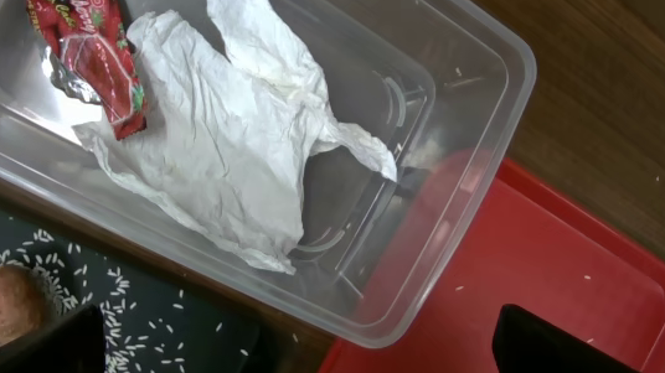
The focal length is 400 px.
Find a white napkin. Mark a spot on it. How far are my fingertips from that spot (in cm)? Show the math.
Where the fingertips would meet: at (298, 325), depth ~ 9.5 cm
White napkin: at (242, 120), depth ~ 26.9 cm
Ahead = object depth - fingertip depth = 26.9 - 9.5 = 17.4 cm
Right of the fingertips ~ -3.9 cm
Down from the fingertips ~ -7.6 cm
Distance = sqrt(ahead**2 + right**2 + down**2) = sqrt(17.4**2 + (-3.9)**2 + (-7.6)**2) = 19.4 cm
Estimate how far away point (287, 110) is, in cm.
25.8
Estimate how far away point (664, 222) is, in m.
0.368
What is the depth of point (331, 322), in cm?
20.5
